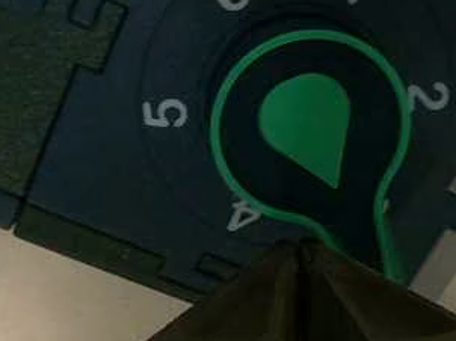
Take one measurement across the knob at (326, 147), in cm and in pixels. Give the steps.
Real span ≈ 4.0 cm
Edge pixels: (290, 220), (376, 50)
Span in the image = √((376 - 290)² + (220 - 50)²) = 191 px
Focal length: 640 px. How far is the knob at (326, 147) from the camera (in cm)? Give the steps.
Distance from the camera = focal length · real span / span in the image = 640 · 4.0 / 191 = 13.4 cm
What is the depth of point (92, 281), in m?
0.267
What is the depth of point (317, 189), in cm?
13.7
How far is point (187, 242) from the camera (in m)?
0.164
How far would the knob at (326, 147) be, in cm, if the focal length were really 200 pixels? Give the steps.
Distance from the camera = focal length · real span / span in the image = 200 · 4.0 / 191 = 4.2 cm
